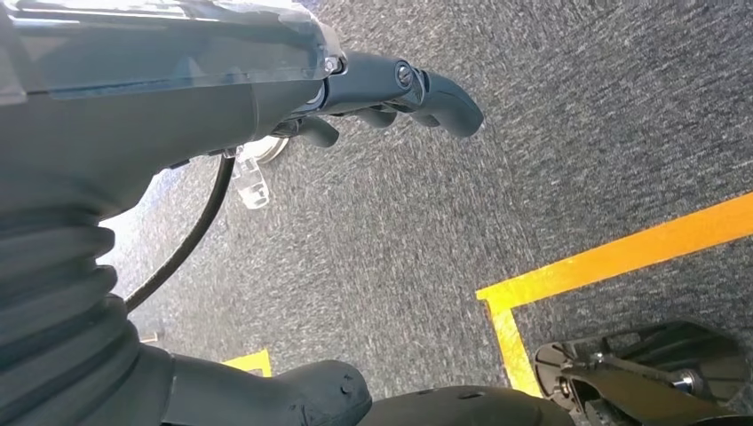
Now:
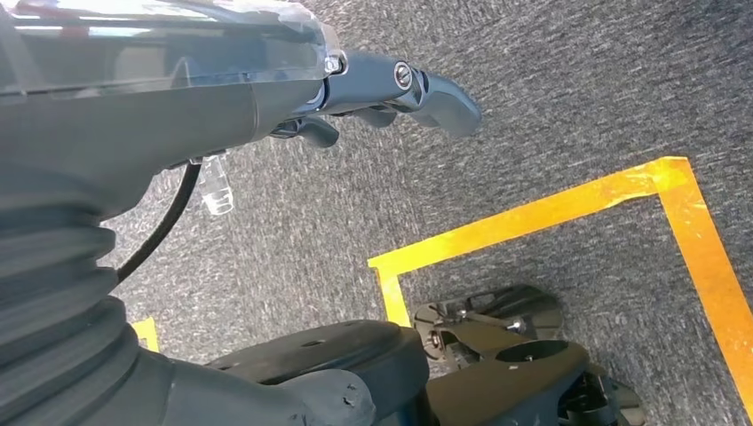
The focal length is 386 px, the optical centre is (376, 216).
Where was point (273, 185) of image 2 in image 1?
[373, 216]
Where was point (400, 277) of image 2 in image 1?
[515, 311]
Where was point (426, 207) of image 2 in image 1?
[540, 230]
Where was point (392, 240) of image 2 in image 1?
[502, 269]
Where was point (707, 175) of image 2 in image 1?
out of view
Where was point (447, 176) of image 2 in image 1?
[563, 193]
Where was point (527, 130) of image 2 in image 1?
[666, 130]
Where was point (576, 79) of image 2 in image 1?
[733, 58]
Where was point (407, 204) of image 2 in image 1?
[517, 228]
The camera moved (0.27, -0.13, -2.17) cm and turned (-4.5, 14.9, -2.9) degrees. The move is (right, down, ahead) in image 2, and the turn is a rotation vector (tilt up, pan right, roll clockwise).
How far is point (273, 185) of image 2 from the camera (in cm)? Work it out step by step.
Match in image 1: (373, 216)
Lens distortion: small
Without the rotation = (373, 216) rotated by (4.5, -14.9, 2.9) degrees = (271, 182)
Parallax in y = 182 - 185 = -3 px, too small to triangulate
Depth: about 46.9 cm
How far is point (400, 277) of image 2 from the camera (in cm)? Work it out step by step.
Match in image 1: (515, 311)
Lens distortion: small
Without the rotation = (515, 311) rotated by (4.5, -14.9, 2.9) degrees = (404, 279)
Parallax in x = 404 - 400 = 4 px, too small to triangulate
Depth: about 38.5 cm
